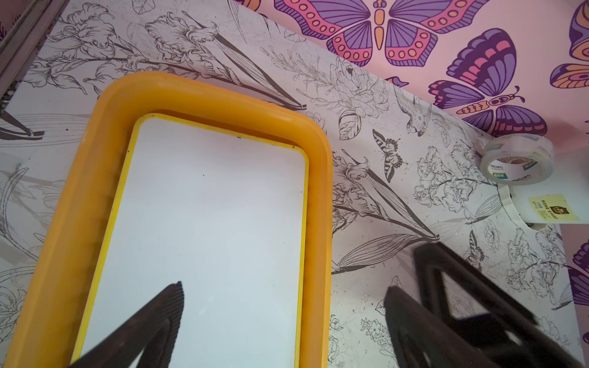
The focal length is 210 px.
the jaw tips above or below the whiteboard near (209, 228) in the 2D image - Below
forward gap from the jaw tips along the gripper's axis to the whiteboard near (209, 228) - 0.13 m
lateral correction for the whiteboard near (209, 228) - Left
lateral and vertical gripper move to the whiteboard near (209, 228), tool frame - Left by 0.09 m; down by 0.07 m
